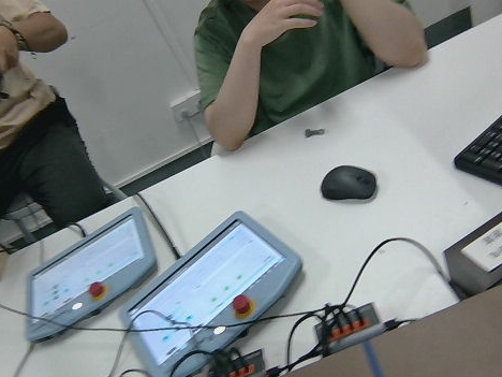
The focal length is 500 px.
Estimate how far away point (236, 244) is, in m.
0.891
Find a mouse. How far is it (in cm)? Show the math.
Location: (347, 182)
Edge pixels: (322, 182), (376, 183)
Size in the image = sqrt((376 - 322)**2 + (183 - 182)**2) = 54 px
Real size ~ 9.6 cm
Distance = focal length * real size / size in the image = 500 * 9.6 / 54 = 88.9 cm
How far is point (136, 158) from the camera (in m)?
2.557
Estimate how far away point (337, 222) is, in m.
0.867
